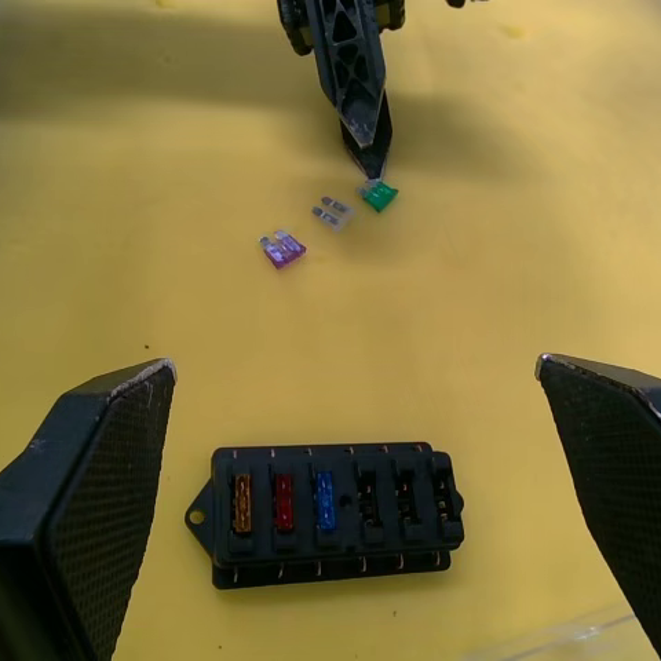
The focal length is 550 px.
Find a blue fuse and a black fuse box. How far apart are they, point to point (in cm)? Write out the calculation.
Blue fuse: at (324, 478), depth ≈ 20.0 cm
Black fuse box: at (287, 512), depth ≈ 19.1 cm
Difference in the image plane ≈ 1.6 cm
Depth difference = 20.0 − 19.1 = 0.9 cm
Total distance = √(difference in the image plane² + depth difference²) = √(1.6² + 0.9²) = 1.8 cm
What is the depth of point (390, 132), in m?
0.314
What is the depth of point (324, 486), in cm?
19.8
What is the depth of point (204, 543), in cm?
20.1
